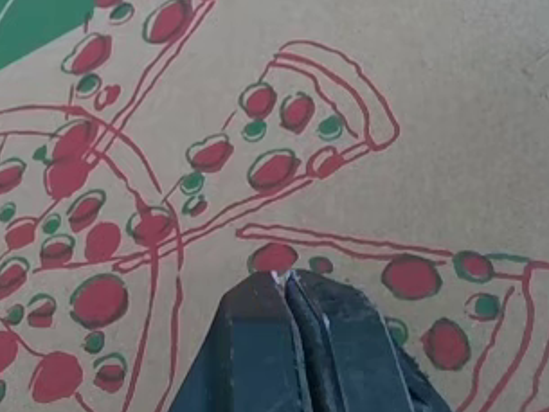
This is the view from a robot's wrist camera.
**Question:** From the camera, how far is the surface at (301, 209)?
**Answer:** 11.7 centimetres

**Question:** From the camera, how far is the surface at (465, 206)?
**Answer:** 10.7 centimetres

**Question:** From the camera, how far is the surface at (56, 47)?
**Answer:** 16.6 centimetres

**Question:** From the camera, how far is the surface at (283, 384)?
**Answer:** 7.1 centimetres

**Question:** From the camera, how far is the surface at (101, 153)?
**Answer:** 14.1 centimetres

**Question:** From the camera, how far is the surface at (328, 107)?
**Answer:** 12.7 centimetres

